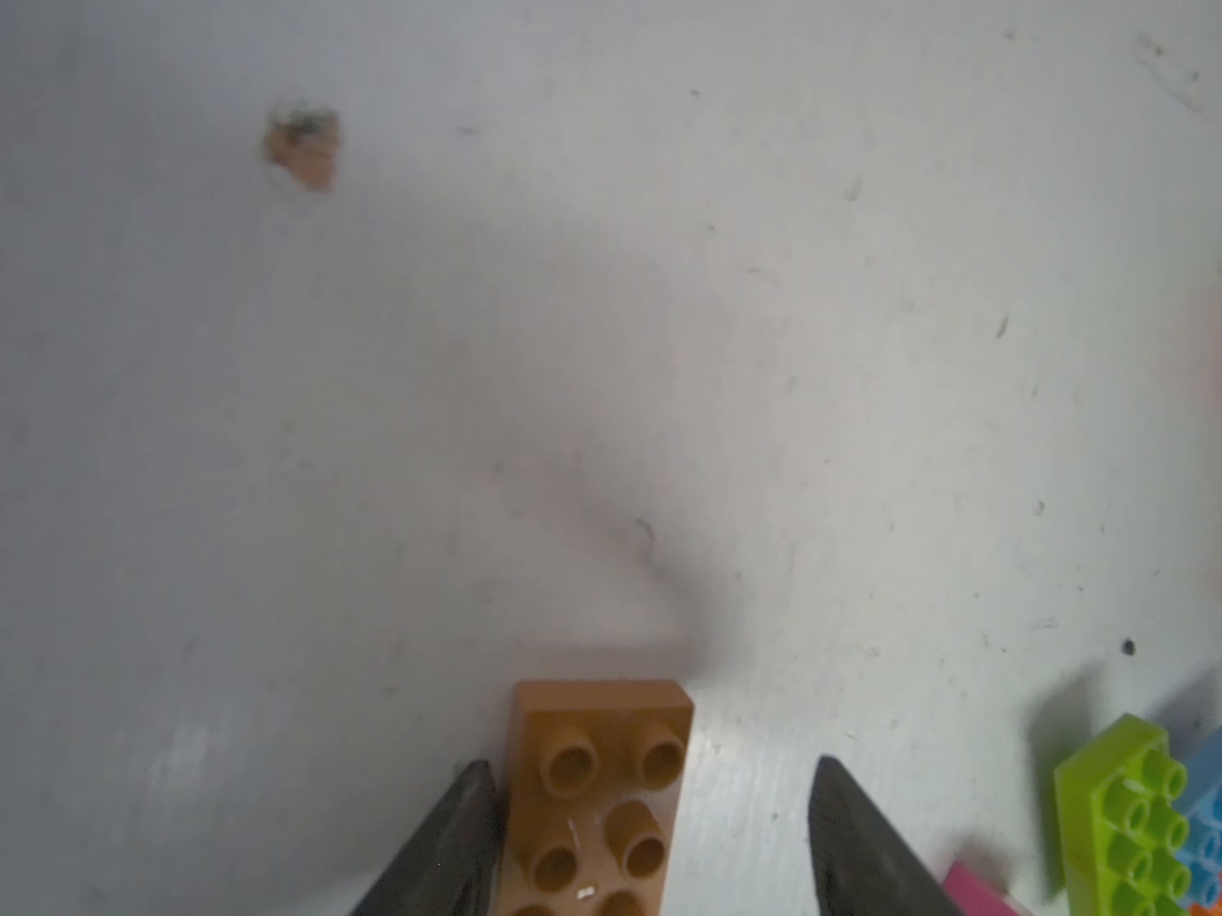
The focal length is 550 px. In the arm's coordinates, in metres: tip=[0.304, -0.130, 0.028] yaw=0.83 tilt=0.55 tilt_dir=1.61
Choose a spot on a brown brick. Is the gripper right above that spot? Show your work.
Brown brick: pixel (600, 791)
Spot straight below the gripper: (618, 765)
Error right in the picture ~ -0.004 m
Error up in the picture ~ -0.001 m
Picture right, in the arm's axes = (cos(yaw), sin(yaw)) = (cos(0.83), sin(0.83)) = (0.675, 0.738)
Picture up, in the arm's axes = (-sin(yaw), cos(yaw)) = (-0.738, 0.675)
Move = error right * picture right + error up * picture up = -0.004 * (0.675, 0.738) + (-0.001) * (-0.738, 0.675) = (-0.002, -0.004) m
Goal = tip + move = (0.304, -0.130) + (-0.002, -0.004) = (0.302, -0.134) m
Length of the move = sqrt((-0.002)**2 + (-0.004)**2) = 0.004 m
Lined up (within 0.02 m)? 0.004 < 0.02, so yes
